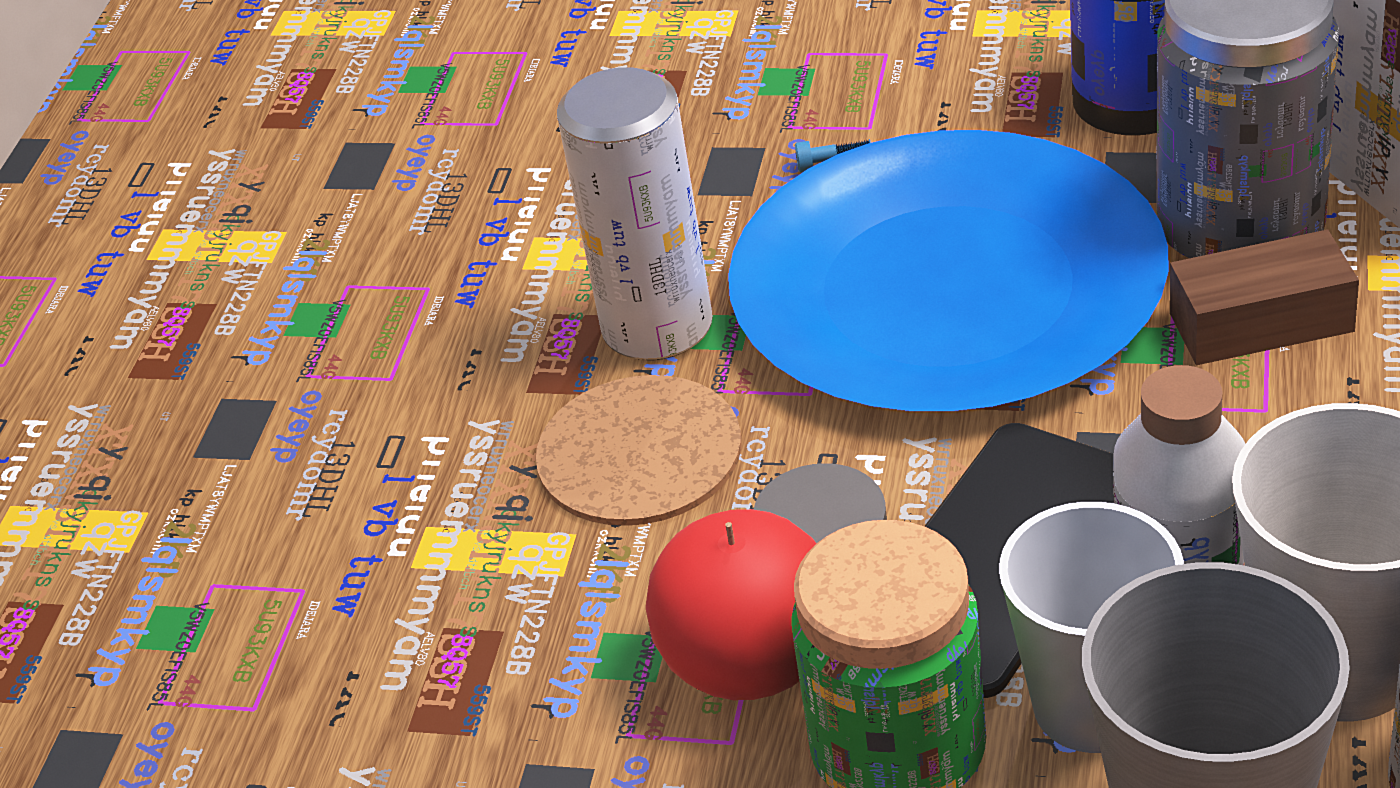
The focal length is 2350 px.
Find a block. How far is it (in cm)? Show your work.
Position in the image: (1263, 297)
Edges: (1171, 316), (1357, 277)
Size in pixels = sqrt((1357 - 1171)**2 + (316 - 277)**2) = 190 px
Actual size ~ 8.2 cm
Depth = focal length * actual size / size in pixels = 2350 * 8.2 / 190 = 101.4 cm
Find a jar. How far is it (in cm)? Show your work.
Position in the image: (1244, 121)
Edges: (1157, 128), (1331, 129)
Size in pixels = sqrt((1331 - 1157)**2 + (129 - 128)**2) = 174 px
Actual size ~ 7.6 cm
Depth = focal length * actual size / size in pixels = 2350 * 7.6 / 174 = 102.6 cm
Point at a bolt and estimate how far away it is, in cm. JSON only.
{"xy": [820, 152], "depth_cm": 117.8}
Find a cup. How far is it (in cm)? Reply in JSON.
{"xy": [1333, 515], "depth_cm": 90.5}
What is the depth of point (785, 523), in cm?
91.9
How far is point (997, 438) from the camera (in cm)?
101.5
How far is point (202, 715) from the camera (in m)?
0.967
